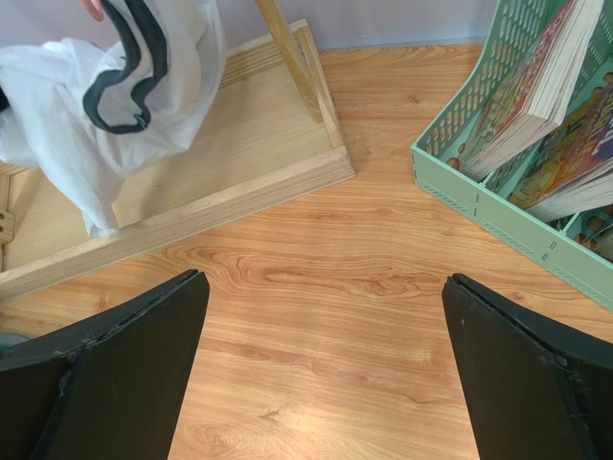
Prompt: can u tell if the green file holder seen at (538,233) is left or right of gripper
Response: right

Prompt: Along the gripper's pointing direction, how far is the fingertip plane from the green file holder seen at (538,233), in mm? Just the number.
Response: 160

